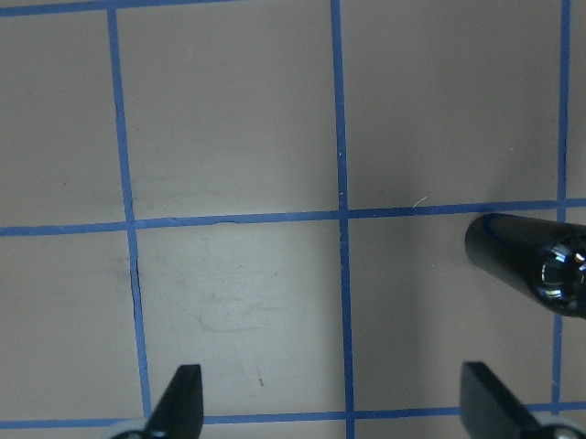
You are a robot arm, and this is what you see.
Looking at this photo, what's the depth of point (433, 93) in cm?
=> 45.8
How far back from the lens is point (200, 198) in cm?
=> 47.5
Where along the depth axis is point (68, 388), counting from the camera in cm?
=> 50.3
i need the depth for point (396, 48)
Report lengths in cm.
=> 45.3
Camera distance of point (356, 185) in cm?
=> 47.0
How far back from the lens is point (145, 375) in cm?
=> 50.0
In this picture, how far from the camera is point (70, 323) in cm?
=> 49.4
